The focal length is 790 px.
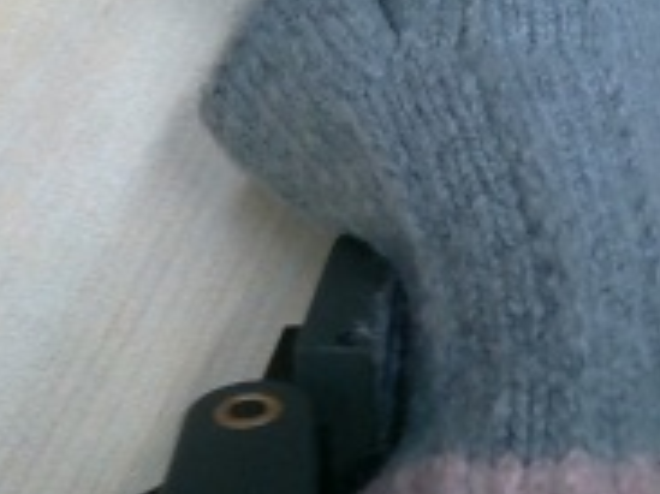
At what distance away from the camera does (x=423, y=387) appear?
0.078 metres

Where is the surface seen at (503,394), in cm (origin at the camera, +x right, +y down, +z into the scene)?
(1.7, 1.4, 7.3)

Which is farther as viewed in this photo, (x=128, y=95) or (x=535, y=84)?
(x=128, y=95)

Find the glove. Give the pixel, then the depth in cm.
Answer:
[542,128], 7.6 cm

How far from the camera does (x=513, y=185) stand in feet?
0.247

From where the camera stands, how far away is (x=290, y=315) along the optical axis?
0.114 m

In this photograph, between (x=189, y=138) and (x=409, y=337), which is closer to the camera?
(x=409, y=337)

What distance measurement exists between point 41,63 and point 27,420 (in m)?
0.052

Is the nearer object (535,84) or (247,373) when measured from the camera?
(535,84)

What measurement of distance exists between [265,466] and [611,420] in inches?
1.26

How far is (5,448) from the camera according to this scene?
10.8 centimetres

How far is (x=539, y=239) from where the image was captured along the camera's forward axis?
0.074 metres

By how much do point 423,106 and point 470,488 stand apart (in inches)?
1.48

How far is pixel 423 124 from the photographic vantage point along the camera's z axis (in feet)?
0.259

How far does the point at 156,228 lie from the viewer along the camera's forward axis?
117 millimetres

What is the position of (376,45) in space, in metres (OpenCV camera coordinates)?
(0.005, -0.021, 0.082)

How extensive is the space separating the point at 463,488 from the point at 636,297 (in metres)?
0.025

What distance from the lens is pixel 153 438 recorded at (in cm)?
10.9
